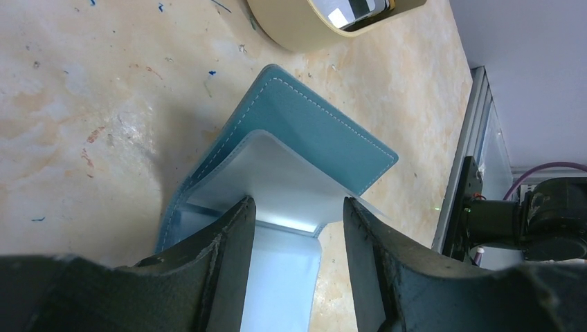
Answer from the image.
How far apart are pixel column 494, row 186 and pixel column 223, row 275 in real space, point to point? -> 639 millimetres.
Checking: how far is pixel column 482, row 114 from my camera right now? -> 535 millimetres.
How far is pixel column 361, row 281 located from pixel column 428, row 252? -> 30 millimetres.
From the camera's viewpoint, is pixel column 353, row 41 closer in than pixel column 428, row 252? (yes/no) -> No.
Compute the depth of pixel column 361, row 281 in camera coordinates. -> 104 millimetres.
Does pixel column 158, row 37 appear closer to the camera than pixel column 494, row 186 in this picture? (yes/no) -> Yes.
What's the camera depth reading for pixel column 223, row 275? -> 87 millimetres.
